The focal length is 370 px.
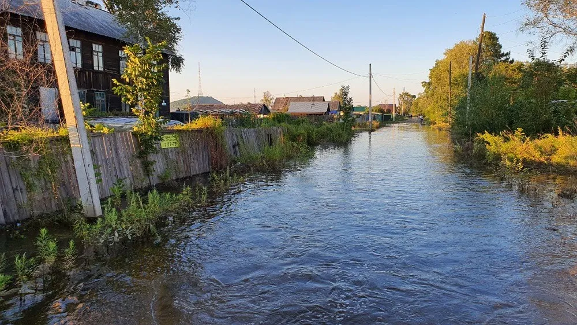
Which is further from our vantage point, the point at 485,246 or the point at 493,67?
the point at 493,67

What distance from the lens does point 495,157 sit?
15.5 m

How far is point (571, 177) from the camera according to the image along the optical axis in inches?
465

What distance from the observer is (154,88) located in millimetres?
9258

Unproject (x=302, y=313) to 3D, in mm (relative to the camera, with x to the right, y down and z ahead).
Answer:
(154, 1644, 4078)

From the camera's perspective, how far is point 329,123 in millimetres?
36344

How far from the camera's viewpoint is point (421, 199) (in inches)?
372

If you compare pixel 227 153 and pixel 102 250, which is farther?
pixel 227 153

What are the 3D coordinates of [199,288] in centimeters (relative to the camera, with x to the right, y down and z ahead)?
(-111, 157, 468)

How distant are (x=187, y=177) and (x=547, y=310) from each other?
10.1 m

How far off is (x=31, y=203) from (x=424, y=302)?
270 inches

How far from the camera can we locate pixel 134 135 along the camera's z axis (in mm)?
9844

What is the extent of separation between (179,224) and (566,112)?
678 inches

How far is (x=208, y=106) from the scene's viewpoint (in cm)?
6291

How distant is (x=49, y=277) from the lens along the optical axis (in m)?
4.92

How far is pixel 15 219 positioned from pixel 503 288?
775cm

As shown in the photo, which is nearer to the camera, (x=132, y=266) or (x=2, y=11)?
(x=132, y=266)

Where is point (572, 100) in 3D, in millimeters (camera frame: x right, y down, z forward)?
(12475, -2703, 16469)

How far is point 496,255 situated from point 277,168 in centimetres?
970

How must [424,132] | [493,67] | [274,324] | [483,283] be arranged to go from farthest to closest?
1. [424,132]
2. [493,67]
3. [483,283]
4. [274,324]

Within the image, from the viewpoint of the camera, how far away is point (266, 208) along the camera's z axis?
879 centimetres

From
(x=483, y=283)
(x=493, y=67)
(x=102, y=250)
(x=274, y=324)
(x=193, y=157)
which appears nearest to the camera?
(x=274, y=324)

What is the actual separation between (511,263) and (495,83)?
18.6m
